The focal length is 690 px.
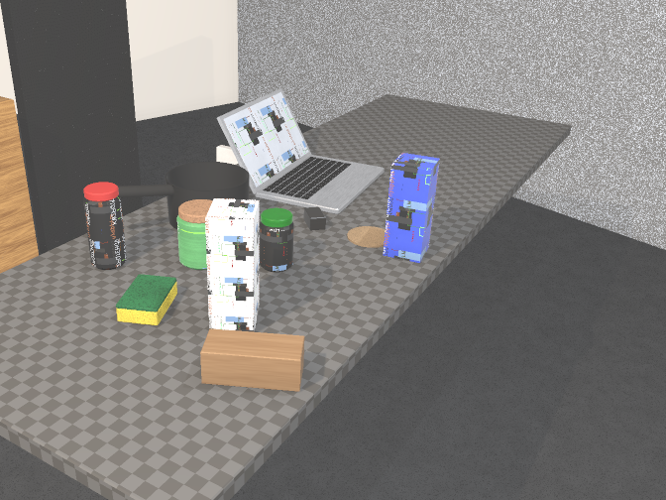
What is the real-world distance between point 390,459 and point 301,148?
2.978 ft

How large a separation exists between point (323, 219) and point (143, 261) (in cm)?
37.0

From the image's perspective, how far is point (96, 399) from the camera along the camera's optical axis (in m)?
0.89

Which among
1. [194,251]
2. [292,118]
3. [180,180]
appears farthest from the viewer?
[292,118]

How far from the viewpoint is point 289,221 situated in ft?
3.93

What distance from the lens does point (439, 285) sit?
287.0cm

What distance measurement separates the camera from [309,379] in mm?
959

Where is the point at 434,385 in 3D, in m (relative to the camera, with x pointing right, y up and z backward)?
(0.331, -0.442, -2.268)

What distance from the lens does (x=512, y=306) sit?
2750mm

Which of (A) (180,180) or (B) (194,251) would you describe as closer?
(B) (194,251)

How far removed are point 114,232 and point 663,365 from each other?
79.73 inches

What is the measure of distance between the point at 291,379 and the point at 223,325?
174mm

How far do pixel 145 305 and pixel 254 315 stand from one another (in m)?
0.17

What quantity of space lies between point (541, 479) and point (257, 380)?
1.28m

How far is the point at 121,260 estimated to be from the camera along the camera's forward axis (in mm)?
1209

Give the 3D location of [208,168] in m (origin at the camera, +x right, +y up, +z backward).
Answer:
(-0.267, 0.175, -1.459)

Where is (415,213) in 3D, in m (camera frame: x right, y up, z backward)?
(0.149, 0.065, -1.251)

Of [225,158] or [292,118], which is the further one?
[225,158]

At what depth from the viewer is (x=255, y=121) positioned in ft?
5.25

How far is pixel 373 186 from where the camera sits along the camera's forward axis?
163.3 centimetres

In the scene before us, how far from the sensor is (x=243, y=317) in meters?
1.04

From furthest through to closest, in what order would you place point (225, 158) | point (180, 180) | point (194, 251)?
point (225, 158)
point (180, 180)
point (194, 251)

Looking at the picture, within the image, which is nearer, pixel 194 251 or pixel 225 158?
pixel 194 251
